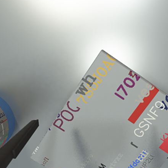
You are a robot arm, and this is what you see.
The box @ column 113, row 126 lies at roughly 7.1 inches from the camera.
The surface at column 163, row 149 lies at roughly 7.0 inches from the camera.
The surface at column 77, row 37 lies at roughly 8.3 inches from the camera.
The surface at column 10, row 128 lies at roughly 8.9 inches from the camera.
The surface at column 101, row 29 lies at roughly 8.1 inches from the camera.
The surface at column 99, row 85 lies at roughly 6.9 inches from the camera.
